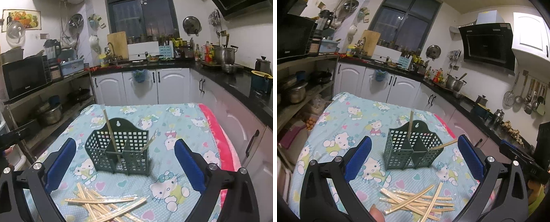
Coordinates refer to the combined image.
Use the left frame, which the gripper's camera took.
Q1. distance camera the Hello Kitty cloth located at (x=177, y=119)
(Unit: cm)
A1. 60.2cm

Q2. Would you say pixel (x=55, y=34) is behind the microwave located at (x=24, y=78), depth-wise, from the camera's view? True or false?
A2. True

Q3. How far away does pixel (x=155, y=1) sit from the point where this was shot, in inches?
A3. 58.5in

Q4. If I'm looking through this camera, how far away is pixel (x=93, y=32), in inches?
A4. 65.6in

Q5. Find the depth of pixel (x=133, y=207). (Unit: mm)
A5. 237mm

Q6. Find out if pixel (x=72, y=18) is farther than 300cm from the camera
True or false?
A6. False

